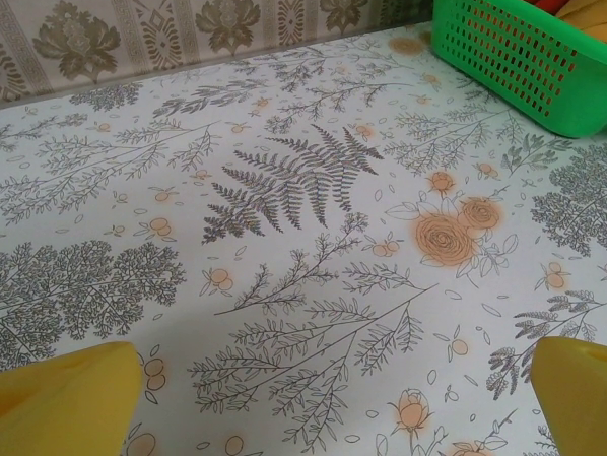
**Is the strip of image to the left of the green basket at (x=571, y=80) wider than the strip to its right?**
yes

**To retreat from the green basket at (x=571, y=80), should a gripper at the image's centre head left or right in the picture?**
left

